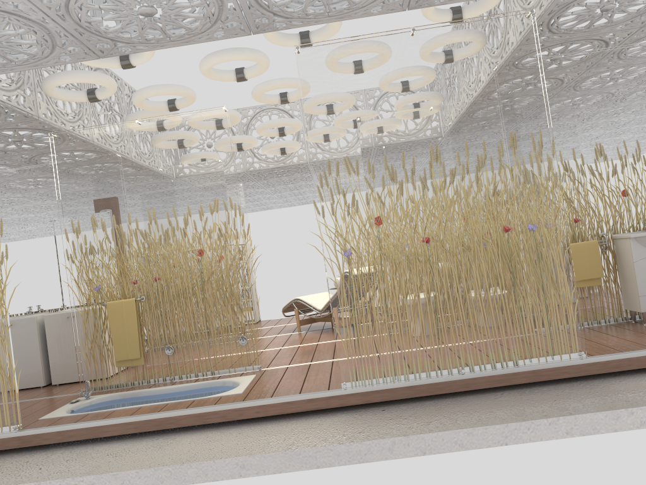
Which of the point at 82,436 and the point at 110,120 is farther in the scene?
the point at 110,120

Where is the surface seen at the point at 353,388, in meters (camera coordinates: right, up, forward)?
(0.23, -1.08, 4.14)

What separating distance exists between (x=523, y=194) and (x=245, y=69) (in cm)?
327

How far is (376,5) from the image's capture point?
13.7 feet

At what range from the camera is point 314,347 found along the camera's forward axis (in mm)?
6388

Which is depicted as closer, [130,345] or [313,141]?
[313,141]

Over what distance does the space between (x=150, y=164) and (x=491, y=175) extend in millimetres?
3274

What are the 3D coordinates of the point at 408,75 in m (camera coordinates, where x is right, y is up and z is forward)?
(0.64, 1.24, 4.17)

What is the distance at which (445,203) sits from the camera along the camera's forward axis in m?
4.14

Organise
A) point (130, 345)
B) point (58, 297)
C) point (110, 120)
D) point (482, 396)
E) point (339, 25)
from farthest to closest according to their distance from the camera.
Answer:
1. point (110, 120)
2. point (58, 297)
3. point (130, 345)
4. point (339, 25)
5. point (482, 396)

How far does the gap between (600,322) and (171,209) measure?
4261 mm

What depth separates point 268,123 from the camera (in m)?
8.19

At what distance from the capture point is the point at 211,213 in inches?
216

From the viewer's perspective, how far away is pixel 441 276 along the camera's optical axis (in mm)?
4127

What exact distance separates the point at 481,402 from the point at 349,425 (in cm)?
94

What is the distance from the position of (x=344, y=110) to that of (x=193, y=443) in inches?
104

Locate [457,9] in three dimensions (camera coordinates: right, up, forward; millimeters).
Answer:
(1228, 2136, 5127)

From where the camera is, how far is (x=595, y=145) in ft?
17.5

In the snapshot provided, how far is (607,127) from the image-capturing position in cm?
533

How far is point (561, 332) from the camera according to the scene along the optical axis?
4078mm

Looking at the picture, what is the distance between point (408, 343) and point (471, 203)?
1.13 m

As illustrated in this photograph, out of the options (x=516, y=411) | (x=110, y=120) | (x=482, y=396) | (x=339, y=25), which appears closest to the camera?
(x=516, y=411)

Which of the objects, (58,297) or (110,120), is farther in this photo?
(110,120)
